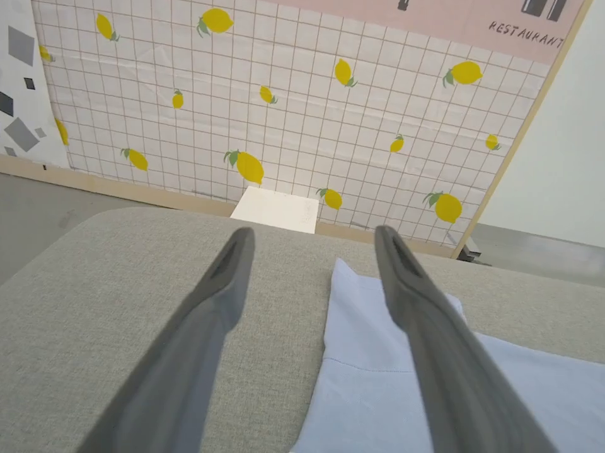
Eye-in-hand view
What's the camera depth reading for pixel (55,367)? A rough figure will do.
The camera sees pixel (55,367) at a depth of 227 mm.
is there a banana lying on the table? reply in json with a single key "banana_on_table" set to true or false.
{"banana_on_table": false}
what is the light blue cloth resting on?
the grey table surface
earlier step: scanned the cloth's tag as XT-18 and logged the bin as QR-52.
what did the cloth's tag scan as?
XT-18
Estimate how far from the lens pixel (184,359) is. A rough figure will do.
Along the camera's viewing axis, pixel (184,359) is 67 mm out.
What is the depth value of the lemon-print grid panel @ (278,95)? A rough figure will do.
From the lens, the lemon-print grid panel @ (278,95) is about 768 mm away.
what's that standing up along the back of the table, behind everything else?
it's a white grid-patterned panel with yellow lemons on it.
